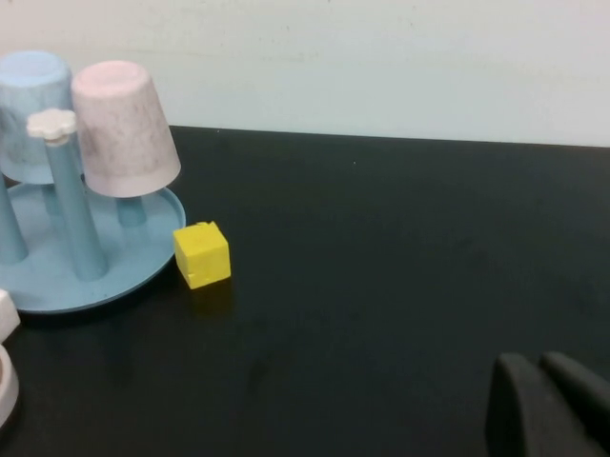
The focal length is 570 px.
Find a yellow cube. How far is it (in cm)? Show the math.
Location: (200, 243)
Endpoints: (193, 226), (212, 282)
Size in pixels = √((212 − 193)² + (282 − 226)²) = 59 px
Actual size ≈ 4.1 cm
Distance = focal length × actual size ÷ size in pixels = 570 × 4.1 ÷ 59 = 39.6 cm
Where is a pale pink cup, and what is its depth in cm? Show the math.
Location: (128, 149)
Endpoints: (110, 61), (137, 195)
Size in pixels = √((137 − 110)² + (195 − 61)²) = 137 px
Actual size ≈ 8.8 cm
Distance = focal length × actual size ÷ size in pixels = 570 × 8.8 ÷ 137 = 36.6 cm
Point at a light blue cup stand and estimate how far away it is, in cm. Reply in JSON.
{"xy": [79, 248], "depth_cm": 37.6}
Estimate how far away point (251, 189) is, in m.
0.479
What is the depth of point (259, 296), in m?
0.387
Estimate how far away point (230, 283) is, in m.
0.395
